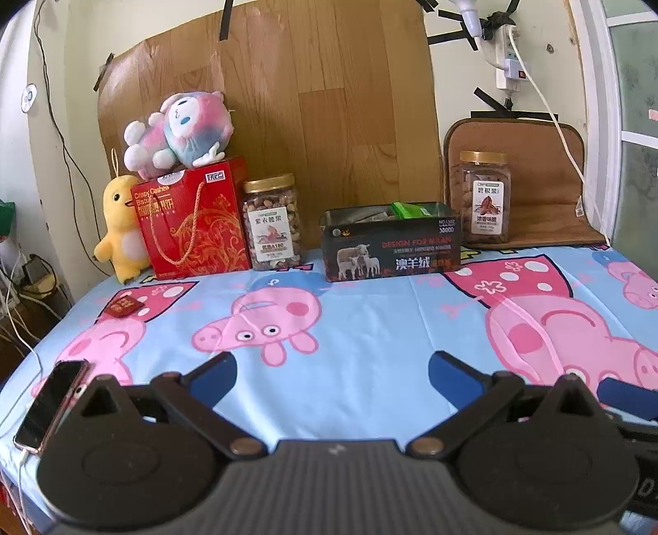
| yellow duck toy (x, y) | (119,231) |
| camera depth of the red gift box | 47.0 centimeters. |
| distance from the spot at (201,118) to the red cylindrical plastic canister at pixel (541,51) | Red cylindrical plastic canister not found. |
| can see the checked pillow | No. |
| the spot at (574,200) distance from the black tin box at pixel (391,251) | 51.8 centimeters. |
